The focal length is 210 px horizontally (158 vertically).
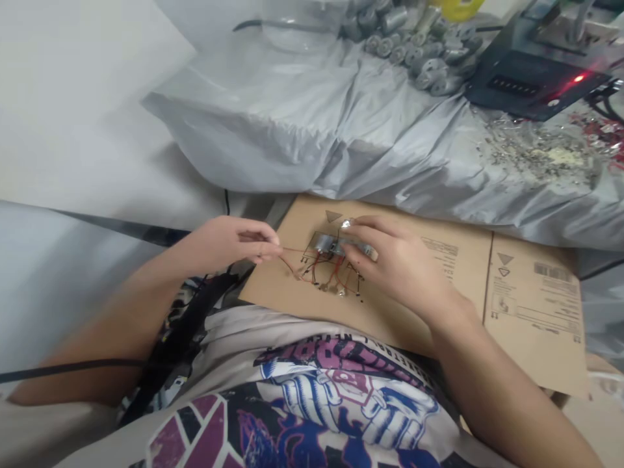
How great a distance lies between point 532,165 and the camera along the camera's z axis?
242mm

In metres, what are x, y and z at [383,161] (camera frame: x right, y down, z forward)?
(0.085, -0.112, 0.241)

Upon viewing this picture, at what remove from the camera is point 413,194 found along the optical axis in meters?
0.299

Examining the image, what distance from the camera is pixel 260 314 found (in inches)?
11.98

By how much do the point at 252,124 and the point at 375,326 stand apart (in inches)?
14.97

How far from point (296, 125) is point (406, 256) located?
222 mm

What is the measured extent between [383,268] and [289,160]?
0.205 m

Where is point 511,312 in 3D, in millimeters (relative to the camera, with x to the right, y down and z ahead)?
(311, 163, 322)

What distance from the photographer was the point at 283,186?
0.969ft

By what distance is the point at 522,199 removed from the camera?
0.255 m

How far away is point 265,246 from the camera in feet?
0.829

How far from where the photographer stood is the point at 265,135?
0.788 ft

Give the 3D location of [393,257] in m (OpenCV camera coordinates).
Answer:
(0.081, 0.031, 0.203)

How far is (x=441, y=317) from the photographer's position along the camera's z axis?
186 mm

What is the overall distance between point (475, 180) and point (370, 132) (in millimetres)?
143

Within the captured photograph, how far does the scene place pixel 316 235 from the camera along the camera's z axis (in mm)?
340

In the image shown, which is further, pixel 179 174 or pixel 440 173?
pixel 179 174

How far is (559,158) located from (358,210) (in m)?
0.261

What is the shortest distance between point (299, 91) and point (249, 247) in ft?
0.852
